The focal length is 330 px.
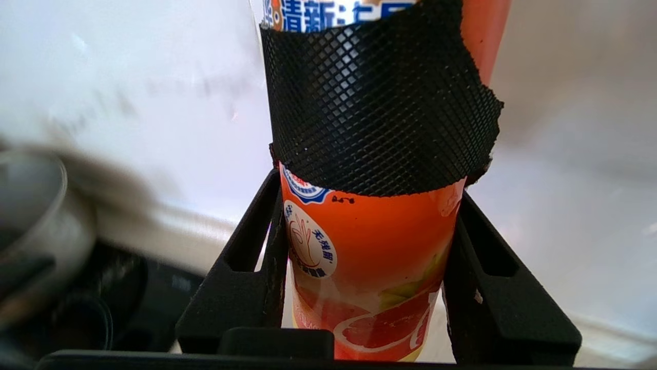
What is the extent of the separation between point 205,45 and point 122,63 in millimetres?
109

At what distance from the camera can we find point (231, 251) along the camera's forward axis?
9.1cm

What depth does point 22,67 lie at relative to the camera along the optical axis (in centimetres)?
37.4

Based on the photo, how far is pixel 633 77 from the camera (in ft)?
0.624

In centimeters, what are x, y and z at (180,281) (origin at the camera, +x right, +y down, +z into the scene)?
(-22.2, 13.7, 49.4)

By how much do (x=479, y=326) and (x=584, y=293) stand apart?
35.9 centimetres

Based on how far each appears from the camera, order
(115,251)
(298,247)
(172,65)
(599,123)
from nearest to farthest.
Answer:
1. (298,247)
2. (599,123)
3. (172,65)
4. (115,251)

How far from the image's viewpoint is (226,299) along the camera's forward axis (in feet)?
0.256

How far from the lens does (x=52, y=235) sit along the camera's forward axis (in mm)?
445

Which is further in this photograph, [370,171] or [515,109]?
[515,109]

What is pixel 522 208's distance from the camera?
0.290 m

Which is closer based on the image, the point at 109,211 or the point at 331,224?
the point at 331,224

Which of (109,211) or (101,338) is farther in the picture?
(109,211)

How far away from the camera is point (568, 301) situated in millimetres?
364

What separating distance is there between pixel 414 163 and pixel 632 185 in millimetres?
262

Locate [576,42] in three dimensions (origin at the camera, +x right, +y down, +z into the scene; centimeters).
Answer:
(14.0, -8.3, 18.7)

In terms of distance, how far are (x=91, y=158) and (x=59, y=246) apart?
132 millimetres

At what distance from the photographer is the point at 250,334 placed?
0.066 meters

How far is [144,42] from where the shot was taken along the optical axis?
29.0 centimetres

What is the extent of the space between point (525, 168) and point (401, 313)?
0.697ft

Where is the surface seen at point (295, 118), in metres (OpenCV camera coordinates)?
(-0.008, -0.016, 0.076)

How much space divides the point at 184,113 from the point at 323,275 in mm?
306

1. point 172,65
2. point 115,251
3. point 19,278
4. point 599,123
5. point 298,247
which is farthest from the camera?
point 115,251
